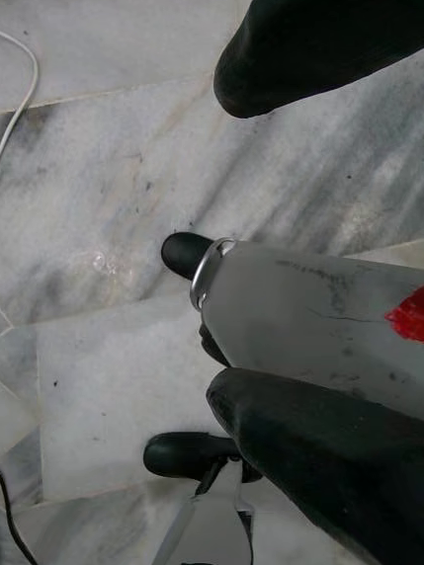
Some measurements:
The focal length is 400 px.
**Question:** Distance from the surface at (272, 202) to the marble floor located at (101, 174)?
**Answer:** Roughly 0.262 metres.

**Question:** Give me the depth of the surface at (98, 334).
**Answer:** That's 0.606 metres.

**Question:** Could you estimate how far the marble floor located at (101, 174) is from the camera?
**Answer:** Estimated at 0.592 metres.

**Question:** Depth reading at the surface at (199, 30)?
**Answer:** That's 0.591 metres.

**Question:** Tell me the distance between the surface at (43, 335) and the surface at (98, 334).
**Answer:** About 0.082 metres.

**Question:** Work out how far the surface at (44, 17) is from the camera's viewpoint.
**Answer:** Depth: 0.566 metres.

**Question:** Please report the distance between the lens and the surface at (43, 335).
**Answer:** Maybe 0.598 metres.

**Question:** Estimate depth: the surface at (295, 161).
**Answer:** The camera is 0.616 metres from the surface at (295, 161).

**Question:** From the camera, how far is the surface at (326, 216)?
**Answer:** Close to 0.625 metres.

